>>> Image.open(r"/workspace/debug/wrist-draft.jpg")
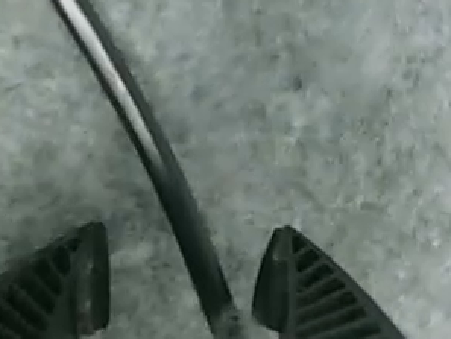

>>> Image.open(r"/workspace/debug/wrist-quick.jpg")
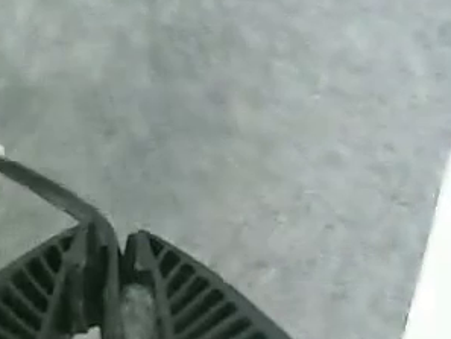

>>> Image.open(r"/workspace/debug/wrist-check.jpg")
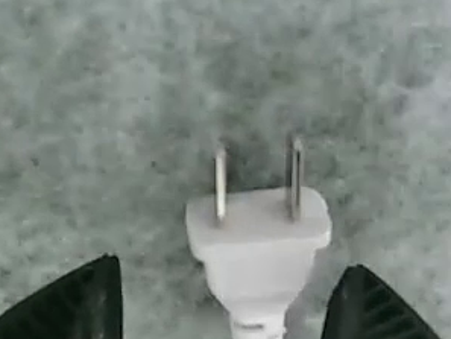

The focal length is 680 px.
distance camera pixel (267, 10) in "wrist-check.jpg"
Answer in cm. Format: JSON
{"result_cm": 11.1}

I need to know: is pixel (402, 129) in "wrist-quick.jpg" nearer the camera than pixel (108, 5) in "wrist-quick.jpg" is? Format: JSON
{"result": false}

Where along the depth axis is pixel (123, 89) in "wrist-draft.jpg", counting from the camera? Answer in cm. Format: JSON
{"result_cm": 11.4}

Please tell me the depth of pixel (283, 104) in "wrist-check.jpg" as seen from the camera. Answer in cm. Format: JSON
{"result_cm": 12.2}

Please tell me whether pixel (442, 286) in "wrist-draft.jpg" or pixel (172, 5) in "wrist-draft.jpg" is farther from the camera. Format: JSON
{"result": "pixel (442, 286) in \"wrist-draft.jpg\""}

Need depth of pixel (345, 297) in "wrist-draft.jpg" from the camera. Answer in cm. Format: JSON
{"result_cm": 11.0}

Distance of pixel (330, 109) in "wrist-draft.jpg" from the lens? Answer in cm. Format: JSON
{"result_cm": 13.7}

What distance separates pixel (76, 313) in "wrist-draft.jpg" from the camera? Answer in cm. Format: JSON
{"result_cm": 11.1}

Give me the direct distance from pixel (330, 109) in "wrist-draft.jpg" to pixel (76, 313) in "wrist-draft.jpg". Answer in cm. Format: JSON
{"result_cm": 6.3}

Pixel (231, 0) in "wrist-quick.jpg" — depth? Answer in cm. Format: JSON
{"result_cm": 34.4}

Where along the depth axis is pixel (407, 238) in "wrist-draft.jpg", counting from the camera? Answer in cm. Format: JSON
{"result_cm": 15.1}

